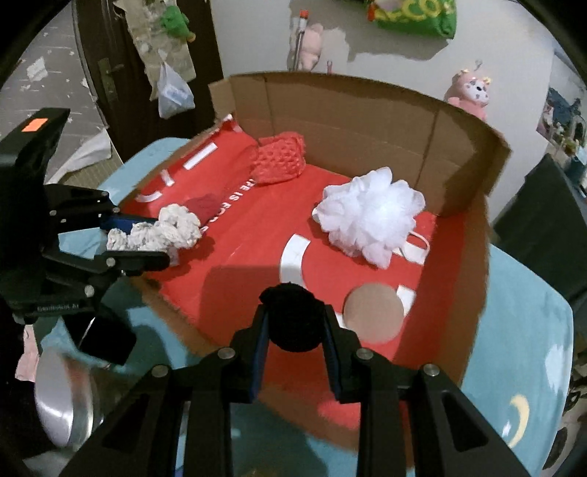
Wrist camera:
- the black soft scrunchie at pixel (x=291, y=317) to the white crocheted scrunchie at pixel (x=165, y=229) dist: 0.115 m
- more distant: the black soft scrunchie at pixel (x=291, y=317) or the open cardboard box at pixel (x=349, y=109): The open cardboard box
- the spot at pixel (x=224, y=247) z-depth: 0.232 m
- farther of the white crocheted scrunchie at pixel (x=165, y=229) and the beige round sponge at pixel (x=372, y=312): The beige round sponge
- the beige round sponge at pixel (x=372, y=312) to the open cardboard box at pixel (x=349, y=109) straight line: 0.210 m
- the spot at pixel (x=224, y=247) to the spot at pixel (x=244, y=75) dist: 0.236 m
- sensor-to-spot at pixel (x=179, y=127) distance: 1.051 m
